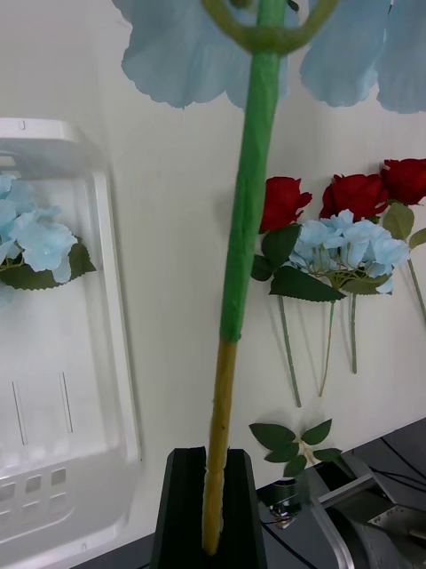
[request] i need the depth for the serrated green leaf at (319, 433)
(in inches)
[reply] 20.4
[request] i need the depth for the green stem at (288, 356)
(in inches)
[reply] 20.2
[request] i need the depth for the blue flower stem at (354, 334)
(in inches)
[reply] 22.0
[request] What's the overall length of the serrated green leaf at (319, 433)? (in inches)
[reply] 1.7
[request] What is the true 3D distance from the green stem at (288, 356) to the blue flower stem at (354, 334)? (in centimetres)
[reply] 12.7
